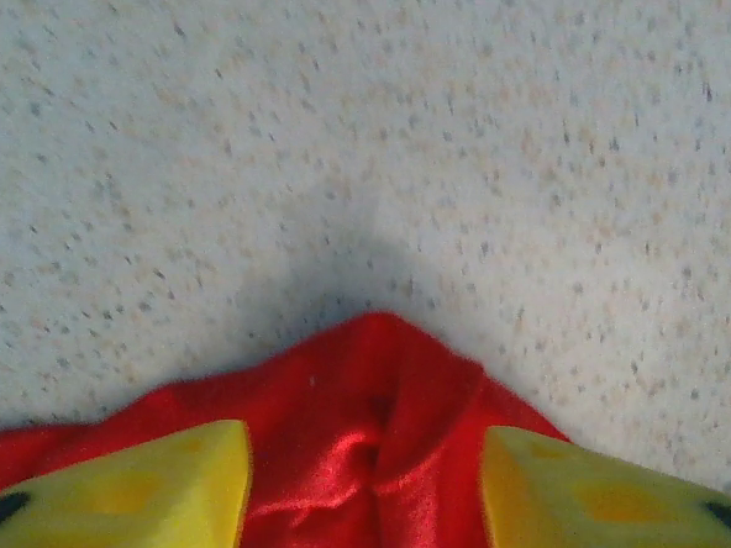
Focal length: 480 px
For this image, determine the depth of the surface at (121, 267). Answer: The picture puts the surface at (121, 267) at a depth of 0.15 m.
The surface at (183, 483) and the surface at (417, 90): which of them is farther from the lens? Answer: Of the surface at (183, 483) and the surface at (417, 90), the more remote from the camera is the surface at (417, 90).
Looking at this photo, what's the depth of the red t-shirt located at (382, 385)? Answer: The red t-shirt located at (382, 385) has a depth from the camera of 0.14 m.
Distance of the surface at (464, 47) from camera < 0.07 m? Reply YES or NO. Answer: NO
